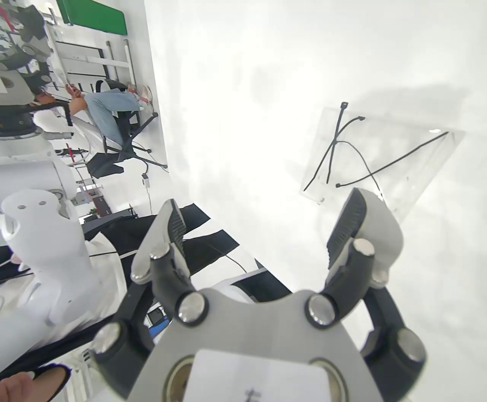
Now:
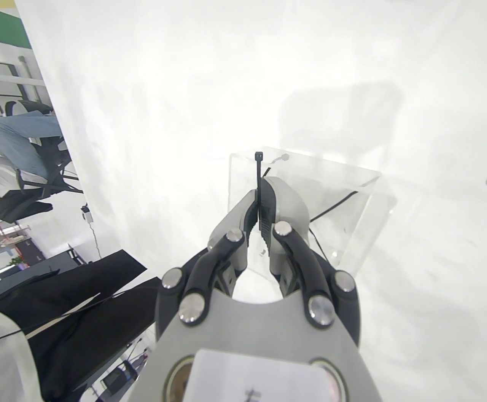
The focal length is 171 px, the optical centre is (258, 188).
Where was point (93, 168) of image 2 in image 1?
[179, 131]
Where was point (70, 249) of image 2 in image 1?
[130, 208]
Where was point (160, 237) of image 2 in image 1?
[226, 189]
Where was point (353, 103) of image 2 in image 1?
[438, 64]
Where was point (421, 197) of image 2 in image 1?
out of view
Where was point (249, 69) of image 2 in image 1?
[344, 37]
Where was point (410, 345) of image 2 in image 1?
[450, 284]
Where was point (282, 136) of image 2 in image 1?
[362, 96]
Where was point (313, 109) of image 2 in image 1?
[398, 70]
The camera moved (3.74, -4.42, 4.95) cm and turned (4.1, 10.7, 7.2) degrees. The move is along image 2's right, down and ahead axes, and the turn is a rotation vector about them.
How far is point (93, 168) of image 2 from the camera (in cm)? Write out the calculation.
Same point in image 1: (179, 131)
Lens distortion: small
With the camera's turn undone = (179, 131) rotated by (-4.1, -10.7, -7.2) degrees = (132, 152)
Parallax in x = 132 − 93 = 39 px
Pixels from centre = 132 − 258 = -126 px
Depth = (focal length × move right − pixels from centre × move ahead) / parallax = (171 × 3.74 − (-126) × 4.95) / 39 = (639.54 − (-623.7)) / 39 = 1263.24 / 39 = 32.4 cm
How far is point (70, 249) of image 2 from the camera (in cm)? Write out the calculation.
Same point in image 1: (130, 208)
Lens distortion: small
With the camera's turn undone = (130, 208) rotated by (-4.1, -10.7, -7.2) degrees = (74, 247)
Parallax in x = 74 − 70 = 4 px, too small to triangulate
Depth by eye ≈ 367.9 cm
